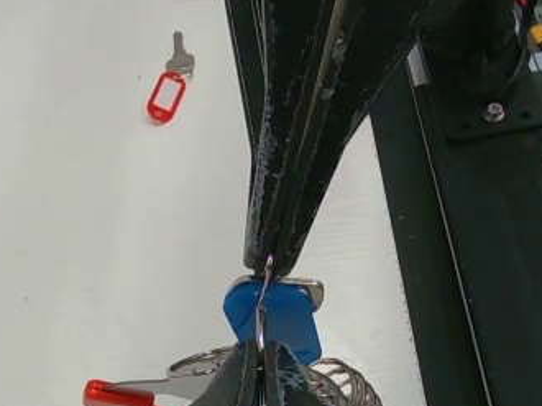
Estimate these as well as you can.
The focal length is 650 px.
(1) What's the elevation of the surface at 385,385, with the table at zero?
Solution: 0.0 centimeters
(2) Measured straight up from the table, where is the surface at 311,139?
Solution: 26.6 centimeters
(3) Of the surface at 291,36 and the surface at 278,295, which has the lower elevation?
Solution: The surface at 278,295
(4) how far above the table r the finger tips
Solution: 23.1 centimeters
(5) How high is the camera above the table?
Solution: 36.8 centimeters
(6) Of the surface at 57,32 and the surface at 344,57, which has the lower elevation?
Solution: The surface at 57,32
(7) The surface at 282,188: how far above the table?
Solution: 25.8 centimeters
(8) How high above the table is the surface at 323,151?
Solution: 26.3 centimeters
